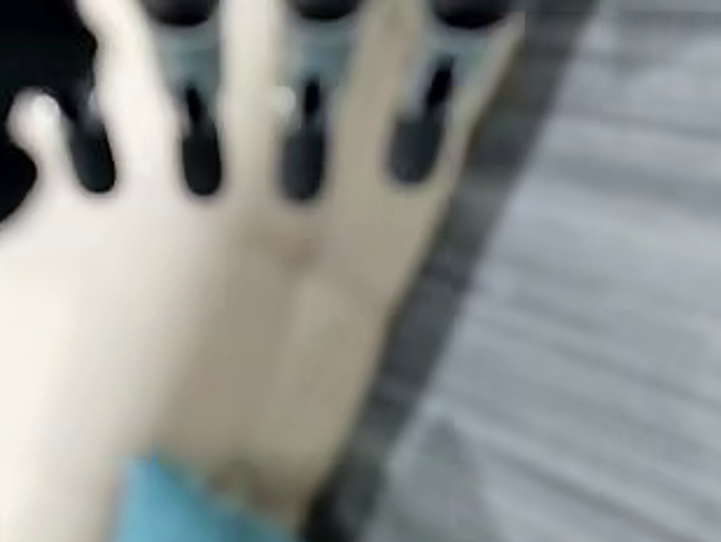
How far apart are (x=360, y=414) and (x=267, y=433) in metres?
0.20

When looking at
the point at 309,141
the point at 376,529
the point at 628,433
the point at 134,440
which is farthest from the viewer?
the point at 376,529

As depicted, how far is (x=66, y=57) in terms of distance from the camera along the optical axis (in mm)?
64

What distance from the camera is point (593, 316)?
693 mm

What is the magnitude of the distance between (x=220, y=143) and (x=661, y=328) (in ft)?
1.95

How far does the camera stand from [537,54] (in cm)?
78.3

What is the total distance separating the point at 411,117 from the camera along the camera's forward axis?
139mm

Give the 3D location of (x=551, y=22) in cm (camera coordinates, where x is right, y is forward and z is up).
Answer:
(18.8, 78.7, 24.8)

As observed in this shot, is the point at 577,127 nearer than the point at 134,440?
No

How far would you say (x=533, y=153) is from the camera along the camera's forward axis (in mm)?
759

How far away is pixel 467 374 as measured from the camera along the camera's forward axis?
29.11 inches

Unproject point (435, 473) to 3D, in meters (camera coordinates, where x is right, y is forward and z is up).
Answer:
(0.072, 0.733, -0.200)

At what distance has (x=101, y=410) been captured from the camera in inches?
19.14

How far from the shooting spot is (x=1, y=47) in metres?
0.06

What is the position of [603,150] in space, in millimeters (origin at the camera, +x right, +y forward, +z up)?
(220, 724, 110)

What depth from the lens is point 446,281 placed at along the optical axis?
0.77 metres

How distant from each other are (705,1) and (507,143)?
201 mm

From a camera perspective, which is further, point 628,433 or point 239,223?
point 628,433

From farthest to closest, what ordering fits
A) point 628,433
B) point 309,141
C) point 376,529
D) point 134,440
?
point 376,529
point 628,433
point 134,440
point 309,141

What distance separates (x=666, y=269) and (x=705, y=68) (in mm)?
180

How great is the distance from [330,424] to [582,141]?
35.7cm

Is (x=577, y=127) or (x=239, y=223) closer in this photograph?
(x=239, y=223)

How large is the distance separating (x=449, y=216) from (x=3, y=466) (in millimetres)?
498
